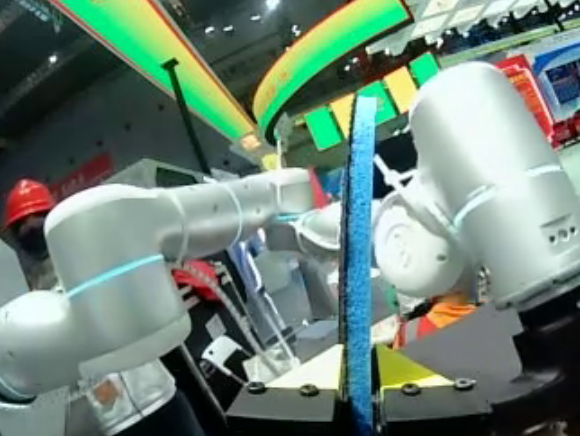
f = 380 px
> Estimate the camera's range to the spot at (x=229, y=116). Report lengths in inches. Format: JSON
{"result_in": 317.4}
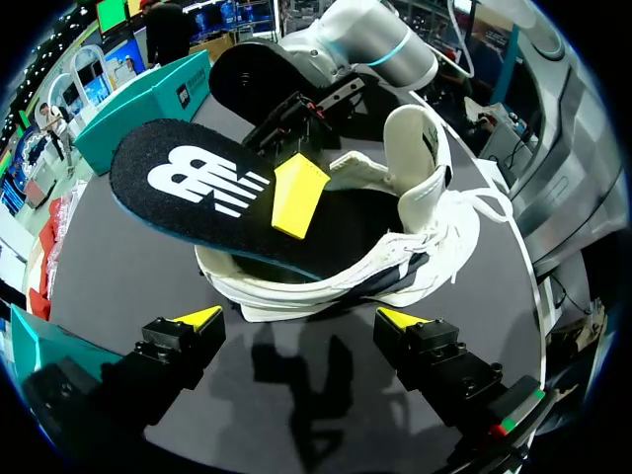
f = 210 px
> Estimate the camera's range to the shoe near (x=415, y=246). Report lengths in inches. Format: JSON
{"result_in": 4.8}
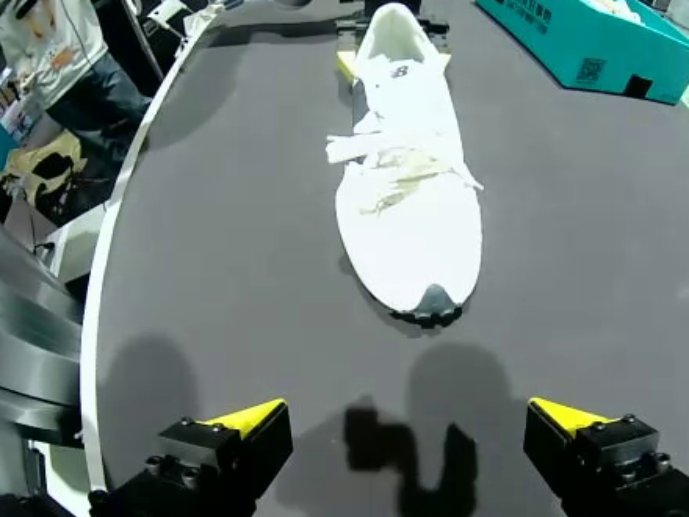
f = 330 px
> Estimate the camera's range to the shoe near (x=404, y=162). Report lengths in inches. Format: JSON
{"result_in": 8.1}
